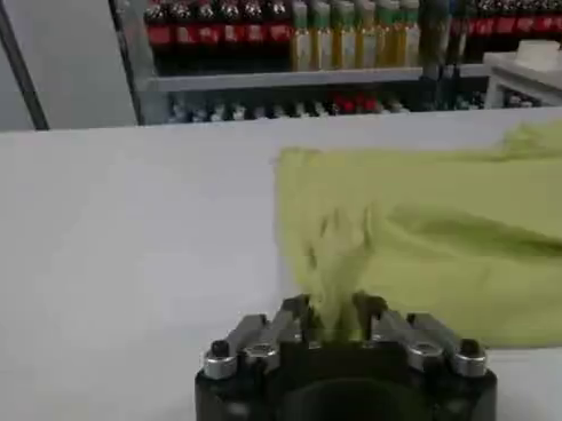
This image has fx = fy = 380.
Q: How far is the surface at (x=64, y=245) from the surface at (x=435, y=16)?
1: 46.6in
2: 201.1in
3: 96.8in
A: 1
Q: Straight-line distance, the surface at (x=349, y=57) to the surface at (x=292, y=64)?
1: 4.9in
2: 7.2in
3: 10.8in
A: 2
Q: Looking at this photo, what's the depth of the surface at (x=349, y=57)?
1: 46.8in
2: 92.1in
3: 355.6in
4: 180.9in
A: 1
